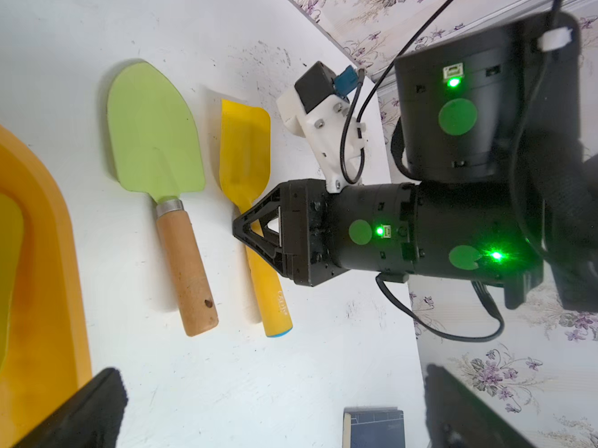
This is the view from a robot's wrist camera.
**Question:** how much left or right till im lined up with the blue book
**Answer:** 125 mm right

**Question:** Report the horizontal and vertical correction that brings the gripper in line with the green blade at (152, 124).
**Answer:** 96 mm left, 40 mm up

**Question:** Does the TCP fall short of the blue book after 90 mm along its heading? (yes/no)
**Answer:** yes

**Question:** how about the blue book, up or down from the gripper's centerline in the gripper cam?
**Answer:** down

